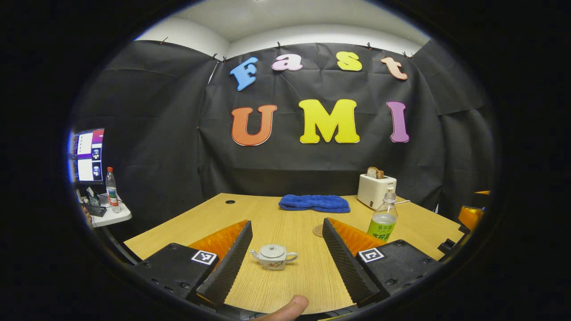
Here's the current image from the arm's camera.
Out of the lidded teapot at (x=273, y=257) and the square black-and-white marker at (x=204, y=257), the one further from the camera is the lidded teapot.
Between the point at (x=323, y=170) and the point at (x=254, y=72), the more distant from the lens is the point at (x=254, y=72).
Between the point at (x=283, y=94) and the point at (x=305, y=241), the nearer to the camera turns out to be the point at (x=305, y=241).
